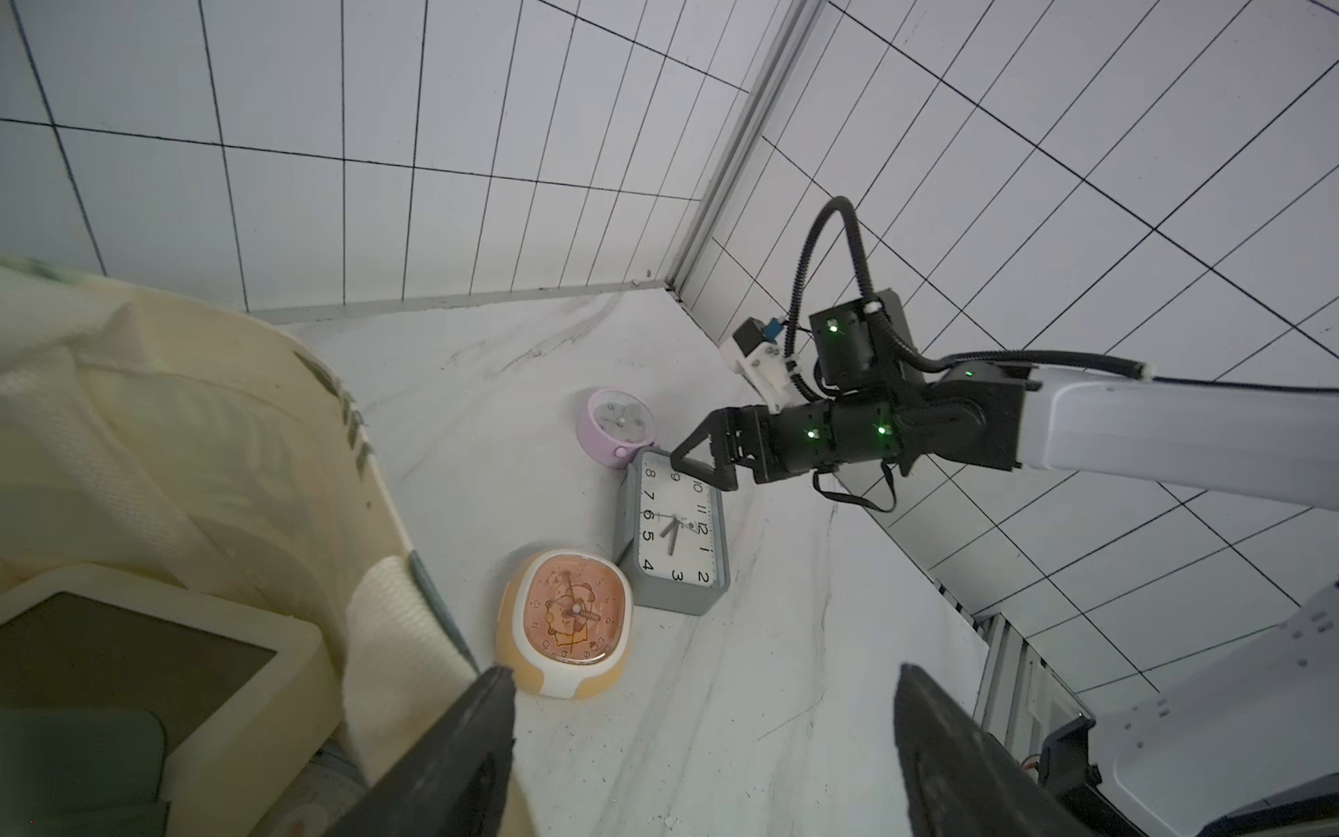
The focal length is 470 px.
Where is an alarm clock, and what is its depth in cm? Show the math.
Location: (671, 518)
Edge pixels: (660, 450), (677, 611)
Apparent span = √((677 − 660)² + (611 − 450)²) = 162 px
Real span ≈ 15.0 cm
Depth = focal length × real span ÷ apparent span = 470 × 15.0 ÷ 162 = 43.5 cm
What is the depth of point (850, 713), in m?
0.454
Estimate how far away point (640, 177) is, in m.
0.663
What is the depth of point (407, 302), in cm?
53.2
